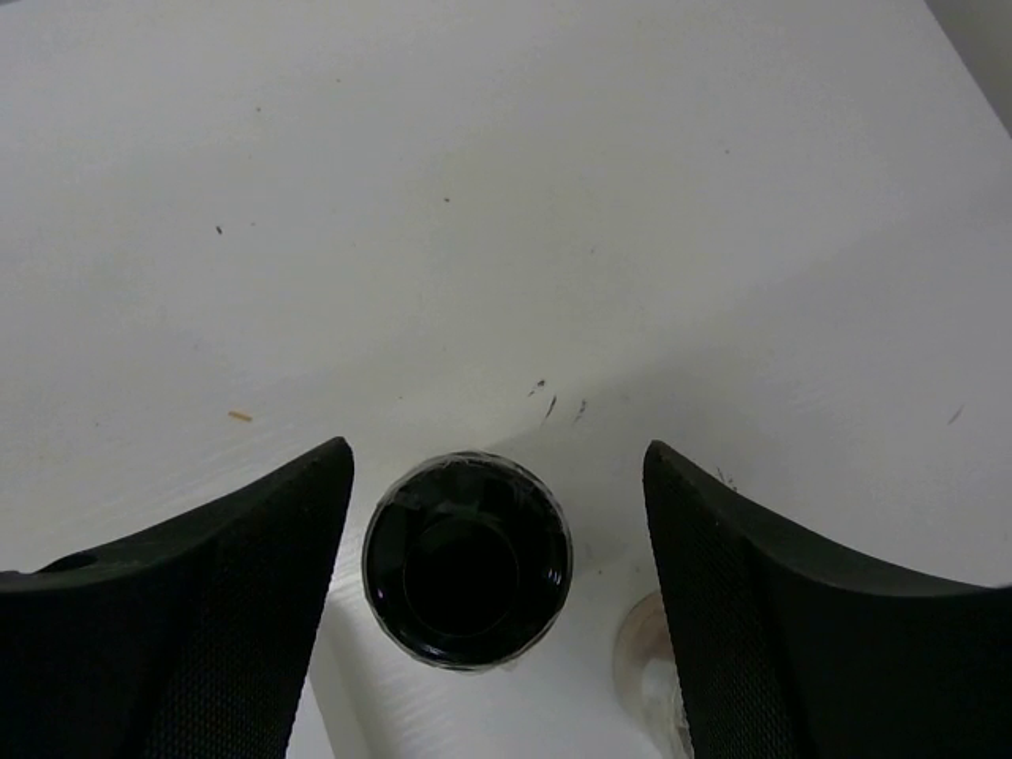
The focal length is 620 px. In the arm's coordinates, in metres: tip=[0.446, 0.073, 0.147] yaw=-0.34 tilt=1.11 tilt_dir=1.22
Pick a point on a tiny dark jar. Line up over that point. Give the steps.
Tiny dark jar: pixel (454, 509)
Spot straight below the gripper: (496, 458)
Gap right in the image ≈ -0.009 m
Gap up in the image ≈ -0.013 m
Image right, in the arm's axes = (cos(yaw), sin(yaw)) = (cos(-0.34), sin(-0.34)) = (0.943, -0.333)
Image up, in the arm's axes = (-sin(yaw), cos(yaw)) = (0.333, 0.943)
Move = gap right × image right + gap up × image up = -0.009 × (0.943, -0.333) + (-0.013) × (0.333, 0.943) = (-0.013, -0.009) m
New position = tip + move = (0.446, 0.073) + (-0.013, -0.009) = (0.433, 0.064) m
Distance to move = √((-0.013)² + (-0.009)²) = 0.016 m
Lined up before the move (within 0.02 m)? 0.016 < 0.02, so yes
